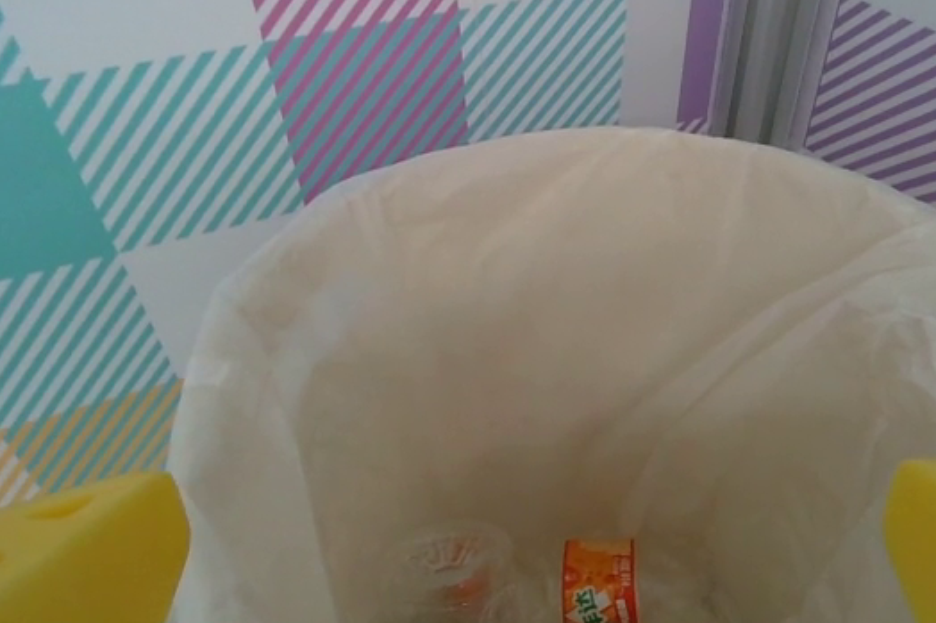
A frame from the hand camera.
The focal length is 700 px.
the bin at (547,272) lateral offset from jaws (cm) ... right 1.1
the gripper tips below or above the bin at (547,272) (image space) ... below
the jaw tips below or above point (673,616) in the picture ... above
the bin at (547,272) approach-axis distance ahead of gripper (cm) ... 23.8
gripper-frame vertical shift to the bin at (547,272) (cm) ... down 9.7
